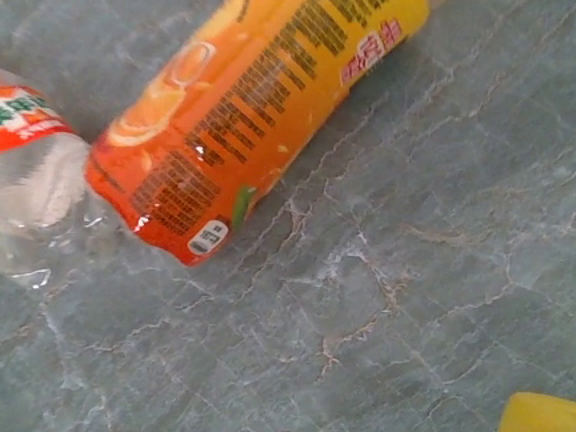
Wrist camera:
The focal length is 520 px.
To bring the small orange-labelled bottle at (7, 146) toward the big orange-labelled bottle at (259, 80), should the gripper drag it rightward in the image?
yes
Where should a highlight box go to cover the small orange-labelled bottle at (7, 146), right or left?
left
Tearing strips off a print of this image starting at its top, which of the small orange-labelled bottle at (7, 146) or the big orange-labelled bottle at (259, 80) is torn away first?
the big orange-labelled bottle
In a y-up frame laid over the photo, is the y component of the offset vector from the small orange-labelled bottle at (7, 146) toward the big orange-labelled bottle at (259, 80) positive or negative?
positive
